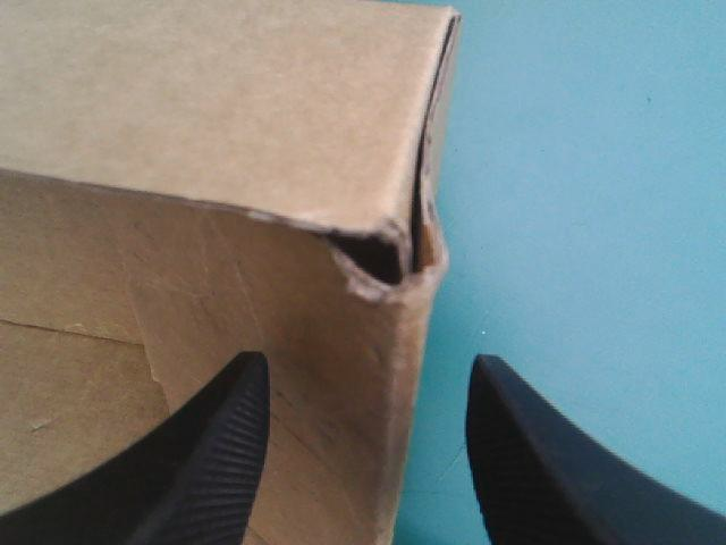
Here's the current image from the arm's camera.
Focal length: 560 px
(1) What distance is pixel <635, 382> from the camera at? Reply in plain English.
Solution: Pixel <635, 382> sits about 26.0 cm away.
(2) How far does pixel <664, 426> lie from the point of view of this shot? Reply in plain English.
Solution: About 25.8 cm from the camera.
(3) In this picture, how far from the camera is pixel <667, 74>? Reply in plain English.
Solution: Around 26.5 cm.
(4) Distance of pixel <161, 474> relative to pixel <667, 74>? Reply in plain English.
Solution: Somewhere around 27.8 cm.
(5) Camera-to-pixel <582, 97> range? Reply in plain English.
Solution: Close to 26.9 cm.
